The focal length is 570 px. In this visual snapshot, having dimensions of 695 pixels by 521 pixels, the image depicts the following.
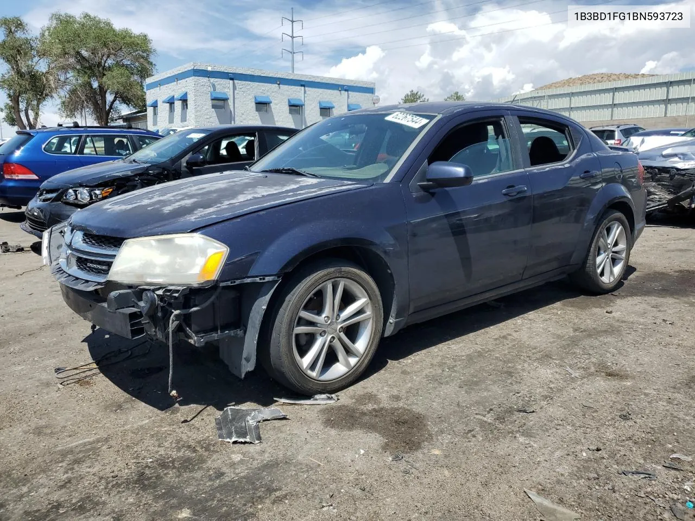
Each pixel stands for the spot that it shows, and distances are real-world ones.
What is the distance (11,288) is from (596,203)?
5.67 meters

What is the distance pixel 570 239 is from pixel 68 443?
151 inches

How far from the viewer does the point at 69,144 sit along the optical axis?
9.99m

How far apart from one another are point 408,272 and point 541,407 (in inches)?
42.7

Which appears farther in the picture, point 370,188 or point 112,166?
point 112,166

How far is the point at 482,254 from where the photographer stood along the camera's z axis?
3.94m

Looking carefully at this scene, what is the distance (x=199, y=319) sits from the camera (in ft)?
9.32

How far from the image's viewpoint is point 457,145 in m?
3.99

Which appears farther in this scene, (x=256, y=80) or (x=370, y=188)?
(x=256, y=80)

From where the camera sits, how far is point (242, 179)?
383 centimetres

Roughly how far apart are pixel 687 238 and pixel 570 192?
462 cm

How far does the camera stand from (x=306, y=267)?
3127mm

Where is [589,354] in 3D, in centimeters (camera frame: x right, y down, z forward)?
(165, 64, 389)

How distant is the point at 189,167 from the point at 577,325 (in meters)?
4.96

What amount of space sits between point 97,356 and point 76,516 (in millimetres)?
1824

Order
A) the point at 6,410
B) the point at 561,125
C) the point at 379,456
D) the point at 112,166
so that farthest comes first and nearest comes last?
the point at 112,166 > the point at 561,125 > the point at 6,410 > the point at 379,456

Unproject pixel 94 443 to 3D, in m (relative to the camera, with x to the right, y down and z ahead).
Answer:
(-1.26, 0.91, 2.85)

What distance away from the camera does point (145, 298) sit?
2760mm

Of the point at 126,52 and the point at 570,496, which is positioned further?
the point at 126,52

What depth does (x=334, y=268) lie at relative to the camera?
3195 mm

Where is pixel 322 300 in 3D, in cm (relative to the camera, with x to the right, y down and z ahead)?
(-14, 23, 325)

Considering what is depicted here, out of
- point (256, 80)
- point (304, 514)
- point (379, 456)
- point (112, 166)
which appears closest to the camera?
point (304, 514)

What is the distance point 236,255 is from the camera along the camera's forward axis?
2848mm
